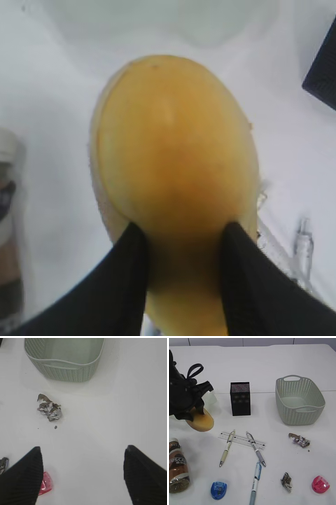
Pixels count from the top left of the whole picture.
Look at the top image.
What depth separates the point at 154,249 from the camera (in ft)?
0.358

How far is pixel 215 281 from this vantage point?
0.113m

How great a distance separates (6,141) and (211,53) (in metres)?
0.150

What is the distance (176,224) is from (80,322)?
0.043m

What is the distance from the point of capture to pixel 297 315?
2.66 inches

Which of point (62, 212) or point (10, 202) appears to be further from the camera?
point (62, 212)

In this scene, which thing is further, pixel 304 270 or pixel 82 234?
pixel 304 270

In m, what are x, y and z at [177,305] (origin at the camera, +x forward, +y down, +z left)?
(0.117, 0.046, -0.003)

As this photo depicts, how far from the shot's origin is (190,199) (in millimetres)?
101

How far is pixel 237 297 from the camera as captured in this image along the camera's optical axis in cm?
9.3

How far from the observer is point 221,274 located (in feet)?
0.369

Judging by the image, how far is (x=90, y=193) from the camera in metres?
0.234

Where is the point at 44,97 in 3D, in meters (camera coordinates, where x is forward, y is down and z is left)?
(0.222, -0.045, 0.078)

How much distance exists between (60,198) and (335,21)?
0.250m

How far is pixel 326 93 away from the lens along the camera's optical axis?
262 millimetres

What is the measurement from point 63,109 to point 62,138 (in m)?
0.019

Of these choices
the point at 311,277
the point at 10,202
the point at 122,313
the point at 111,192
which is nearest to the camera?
the point at 122,313
